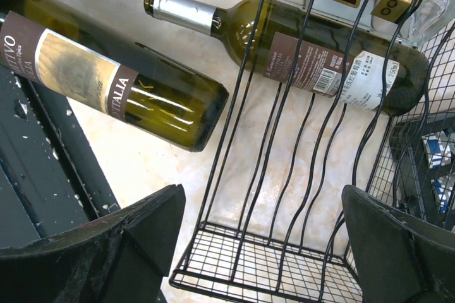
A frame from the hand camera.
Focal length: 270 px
Which of the bottle at [166, 99] or the brown label at [318, 67] does not have the other one to its left, from the camera's view? the bottle
Of the bottle at [166, 99] or the brown label at [318, 67], which one would someone be wrong to call the one on the right in this photo? the bottle
